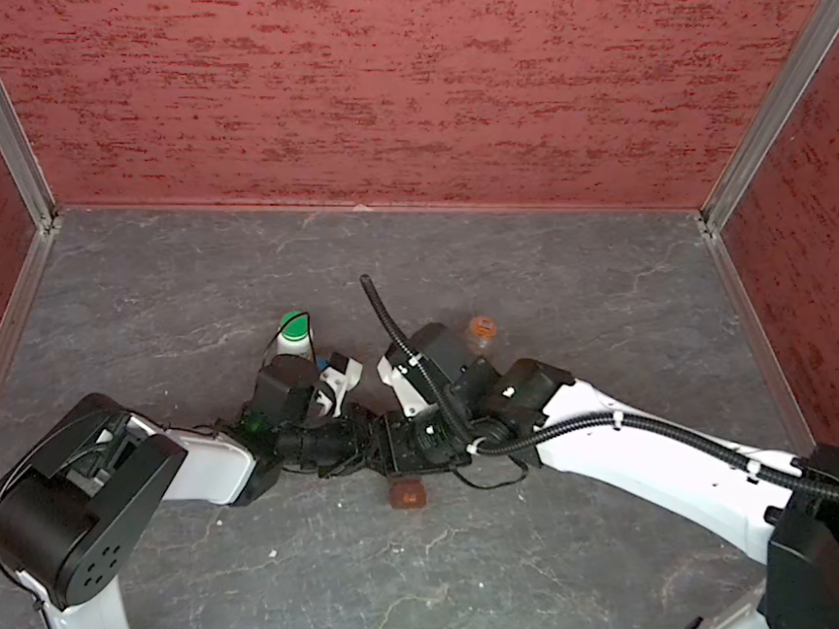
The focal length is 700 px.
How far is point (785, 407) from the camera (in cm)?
103.7
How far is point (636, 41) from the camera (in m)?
1.01
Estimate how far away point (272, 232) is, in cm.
121.6
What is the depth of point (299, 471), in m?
0.82
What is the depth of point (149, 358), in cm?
105.7
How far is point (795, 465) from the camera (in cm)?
46.9
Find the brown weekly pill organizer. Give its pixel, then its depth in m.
(409, 493), 0.865 m
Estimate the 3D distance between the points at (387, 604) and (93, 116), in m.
0.84
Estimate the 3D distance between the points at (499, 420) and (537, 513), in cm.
37.8
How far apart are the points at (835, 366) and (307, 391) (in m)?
0.74
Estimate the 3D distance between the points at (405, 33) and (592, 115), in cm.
33.9
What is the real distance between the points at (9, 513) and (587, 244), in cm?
97.5
